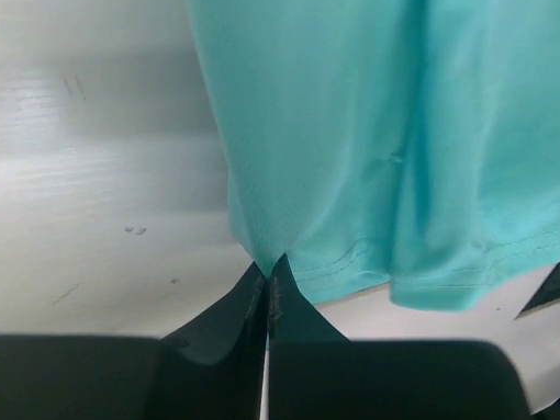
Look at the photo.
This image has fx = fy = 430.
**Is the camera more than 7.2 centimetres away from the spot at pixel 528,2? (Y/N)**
Y

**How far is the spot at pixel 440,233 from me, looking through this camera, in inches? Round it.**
7 inches

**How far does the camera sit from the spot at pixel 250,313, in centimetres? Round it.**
9 centimetres

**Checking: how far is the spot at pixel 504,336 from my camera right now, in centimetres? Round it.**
46 centimetres

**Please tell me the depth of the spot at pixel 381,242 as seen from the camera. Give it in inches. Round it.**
7 inches

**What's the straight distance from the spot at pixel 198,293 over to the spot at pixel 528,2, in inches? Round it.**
8 inches

